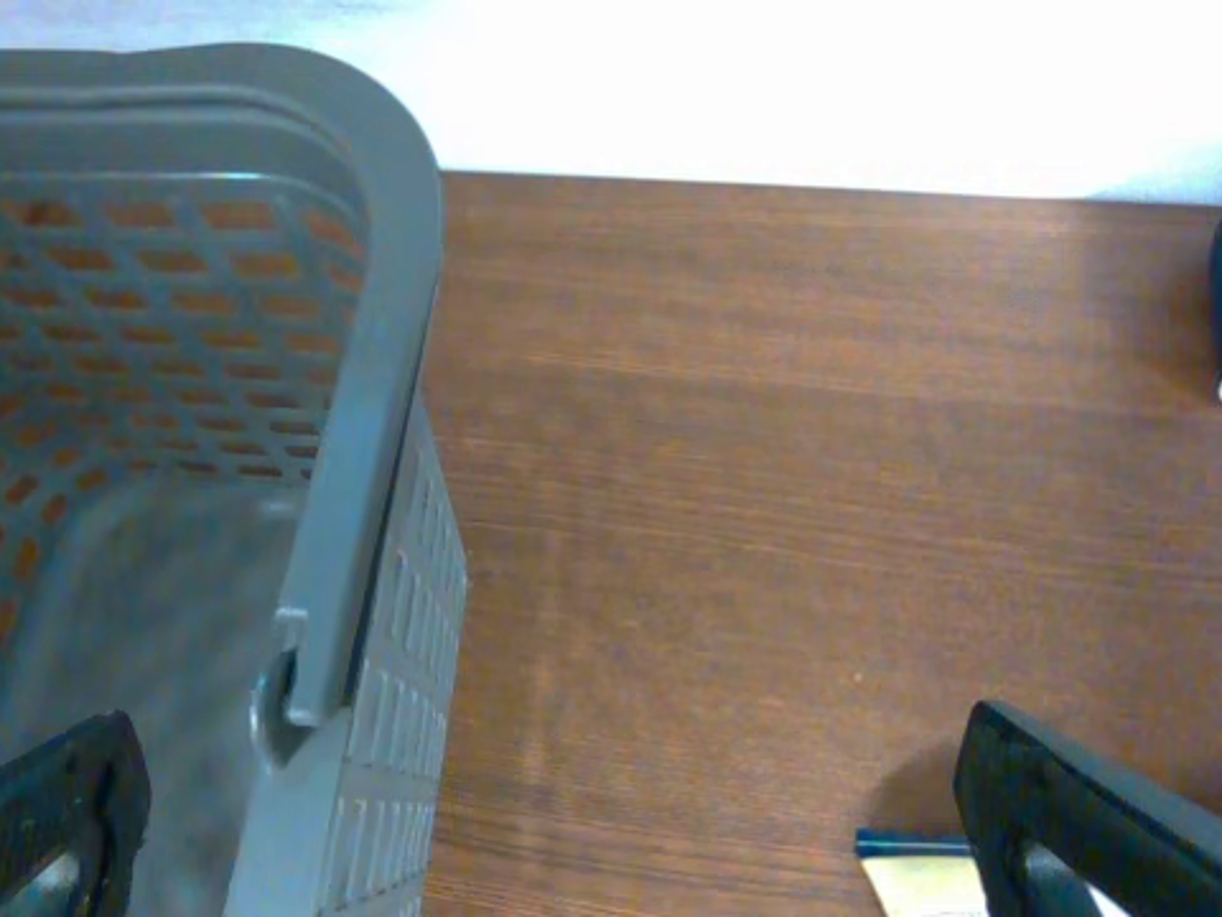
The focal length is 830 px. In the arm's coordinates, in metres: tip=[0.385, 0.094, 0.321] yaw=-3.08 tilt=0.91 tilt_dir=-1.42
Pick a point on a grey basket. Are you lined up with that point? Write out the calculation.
Grey basket: pixel (92, 250)
Going straight down, the gripper lands at: (633, 831)
Offset right in the picture ≈ -0.205 m
Offset up in the picture ≈ 0.206 m
Picture right, in the arm's axes = (cos(yaw), sin(yaw)) = (cos(-3.08), sin(-3.08)) = (-0.998, -0.062)
Picture up, in the arm's axes = (-sin(yaw), cos(yaw)) = (0.062, -0.998)
Move = offset right * picture right + offset up * picture up = -0.205 * (-0.998, -0.062) + 0.206 * (0.062, -0.998) = (0.217, -0.193) m
New position = tip + move = (0.385, 0.094) + (0.217, -0.193) = (0.602, -0.099) m
Distance to move = sqrt(0.217^2 + (-0.193)^2) = 0.290 m
Lined up (within 0.02 m)? 0.290 >= 0.02, so no
